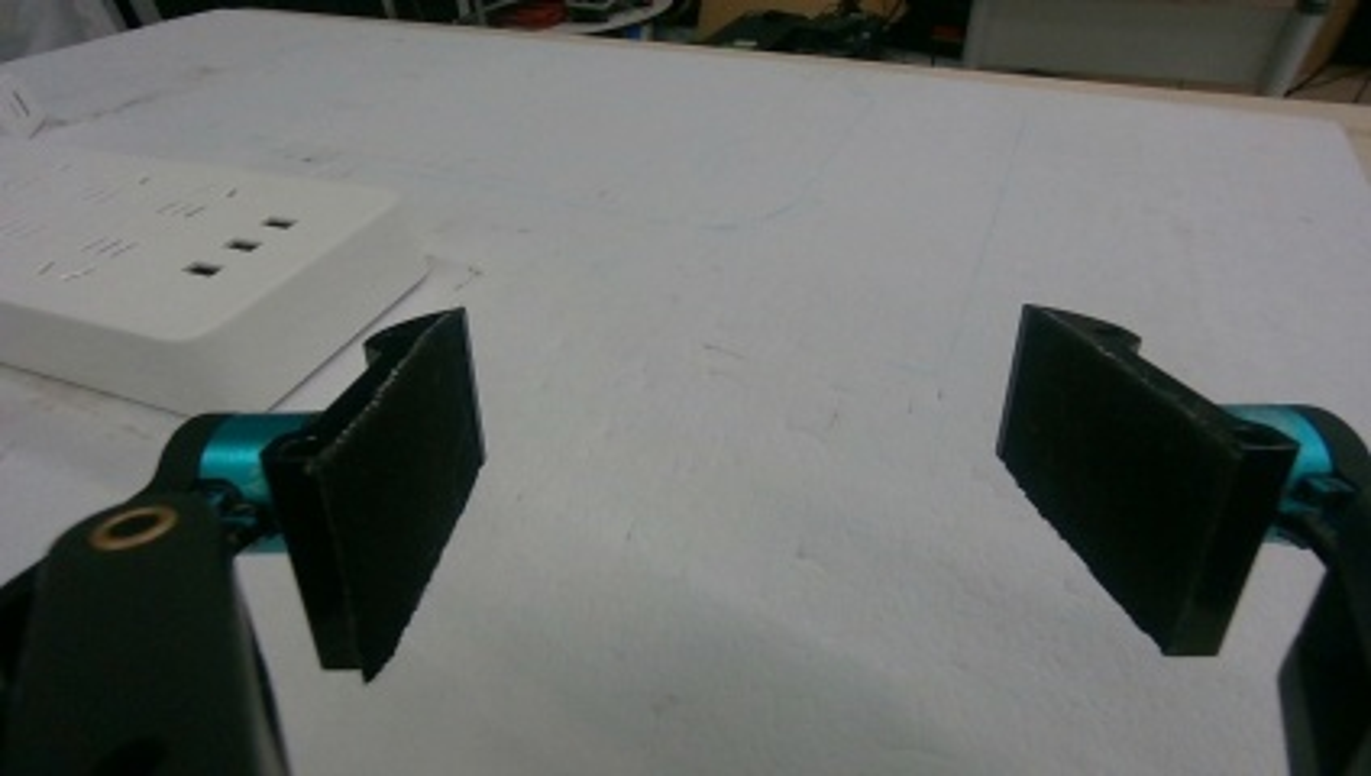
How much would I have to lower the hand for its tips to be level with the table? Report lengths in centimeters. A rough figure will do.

5 cm.

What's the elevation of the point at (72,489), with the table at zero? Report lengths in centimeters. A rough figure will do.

0 cm.

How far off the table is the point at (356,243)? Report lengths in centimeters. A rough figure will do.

3 cm.

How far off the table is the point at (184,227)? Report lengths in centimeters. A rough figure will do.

3 cm.

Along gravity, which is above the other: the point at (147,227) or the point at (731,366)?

The point at (147,227).

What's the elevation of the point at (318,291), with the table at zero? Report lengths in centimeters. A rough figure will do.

2 cm.

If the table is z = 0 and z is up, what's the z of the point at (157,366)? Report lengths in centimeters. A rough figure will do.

2 cm.

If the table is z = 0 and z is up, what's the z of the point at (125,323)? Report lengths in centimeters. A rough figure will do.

3 cm.

